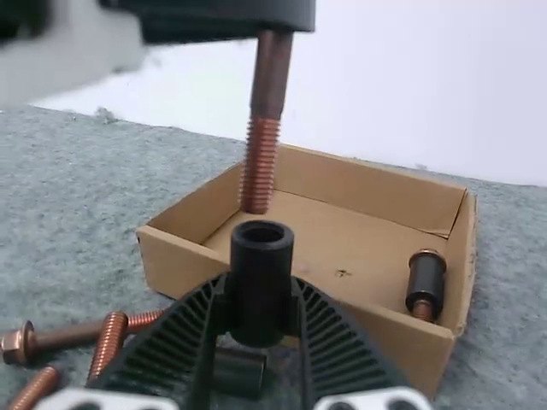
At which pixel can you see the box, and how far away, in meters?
(377, 325), 0.151 meters

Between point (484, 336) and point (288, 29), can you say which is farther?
point (484, 336)

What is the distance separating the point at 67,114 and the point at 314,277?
0.452 metres

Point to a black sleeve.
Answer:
(261,274)

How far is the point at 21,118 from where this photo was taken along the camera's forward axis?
49.2 centimetres

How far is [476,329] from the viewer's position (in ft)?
0.656

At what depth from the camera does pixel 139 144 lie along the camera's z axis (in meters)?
0.425

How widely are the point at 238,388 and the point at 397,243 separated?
0.506ft

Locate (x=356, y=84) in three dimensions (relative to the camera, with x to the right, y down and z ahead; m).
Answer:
(0.075, -0.121, 0.388)

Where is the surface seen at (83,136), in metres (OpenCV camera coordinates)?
(-0.226, -0.079, 0.440)

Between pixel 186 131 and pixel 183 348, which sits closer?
pixel 183 348

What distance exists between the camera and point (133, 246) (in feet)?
0.820

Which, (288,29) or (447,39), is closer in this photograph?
(288,29)

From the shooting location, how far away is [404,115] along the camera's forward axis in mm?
385

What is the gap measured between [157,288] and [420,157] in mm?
298

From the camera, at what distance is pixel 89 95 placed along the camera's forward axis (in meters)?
0.503

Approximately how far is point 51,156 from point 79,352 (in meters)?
0.275

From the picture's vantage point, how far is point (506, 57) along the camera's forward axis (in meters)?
0.338

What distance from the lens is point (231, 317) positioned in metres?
0.114
